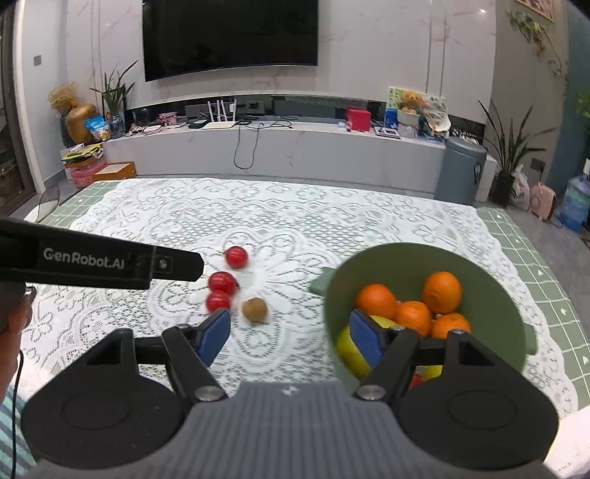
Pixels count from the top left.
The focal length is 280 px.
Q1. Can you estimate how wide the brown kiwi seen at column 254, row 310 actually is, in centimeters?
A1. 2.9

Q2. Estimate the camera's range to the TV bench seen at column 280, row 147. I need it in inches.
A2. 61.6

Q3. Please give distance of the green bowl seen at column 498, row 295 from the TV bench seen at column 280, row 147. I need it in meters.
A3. 1.510

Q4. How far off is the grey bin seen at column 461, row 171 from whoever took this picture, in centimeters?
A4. 122.4

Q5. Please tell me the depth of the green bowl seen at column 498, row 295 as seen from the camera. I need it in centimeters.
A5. 22.4

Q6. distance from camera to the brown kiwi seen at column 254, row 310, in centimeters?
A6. 29.0

